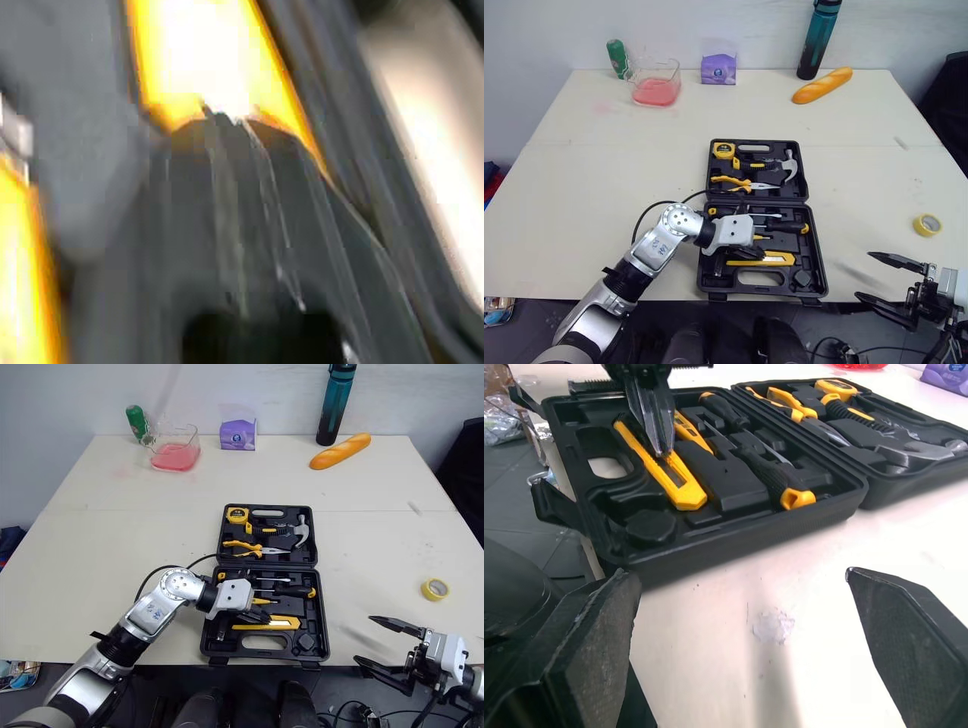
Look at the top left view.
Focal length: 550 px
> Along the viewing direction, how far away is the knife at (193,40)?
0.096 meters
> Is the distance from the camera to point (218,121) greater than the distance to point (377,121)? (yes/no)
no
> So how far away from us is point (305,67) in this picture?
0.099 meters
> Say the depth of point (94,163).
0.092 meters
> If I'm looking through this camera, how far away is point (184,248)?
0.060 meters
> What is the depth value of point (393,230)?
0.084 meters
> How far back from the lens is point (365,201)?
0.088 meters
